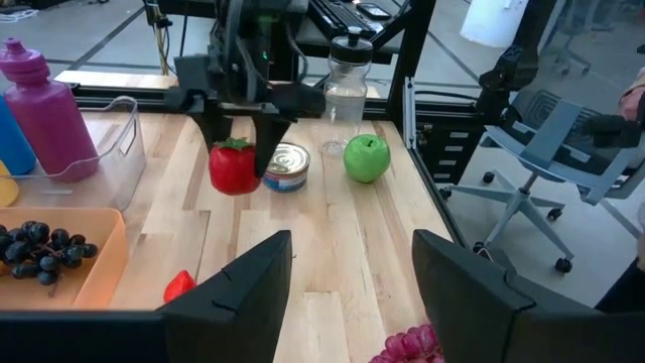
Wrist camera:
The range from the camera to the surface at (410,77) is 27.1 in.
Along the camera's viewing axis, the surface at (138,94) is 27.5 in out.
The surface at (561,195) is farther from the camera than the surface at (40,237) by 65.1 in.
